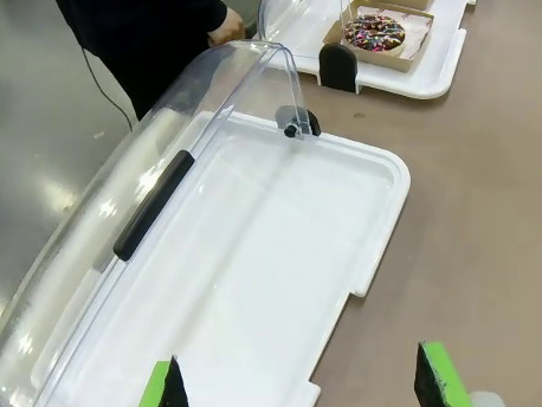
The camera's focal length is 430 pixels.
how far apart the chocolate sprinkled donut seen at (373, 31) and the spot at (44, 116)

around 225.5 centimetres

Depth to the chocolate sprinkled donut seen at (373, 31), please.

around 60.5 centimetres

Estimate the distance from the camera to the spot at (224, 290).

around 46.5 centimetres

